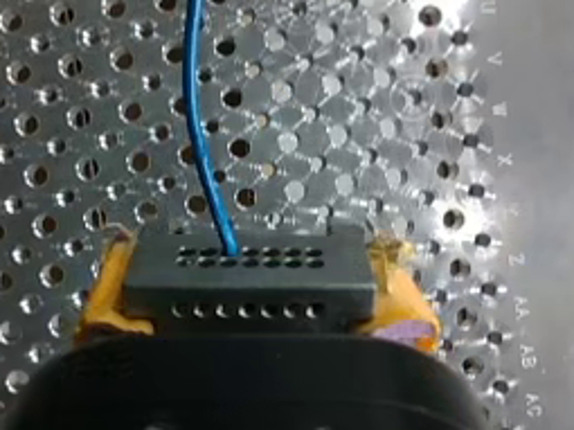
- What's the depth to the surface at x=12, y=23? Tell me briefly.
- Approximately 10.8in.
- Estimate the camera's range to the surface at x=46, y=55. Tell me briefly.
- Its depth is about 10.5in.
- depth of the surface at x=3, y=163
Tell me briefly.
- Approximately 10.5in.
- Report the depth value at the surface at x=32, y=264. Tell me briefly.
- It's 10.7in away.
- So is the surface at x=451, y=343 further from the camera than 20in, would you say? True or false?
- false
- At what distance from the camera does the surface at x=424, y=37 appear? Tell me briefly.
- The camera is 10.9in from the surface at x=424, y=37.
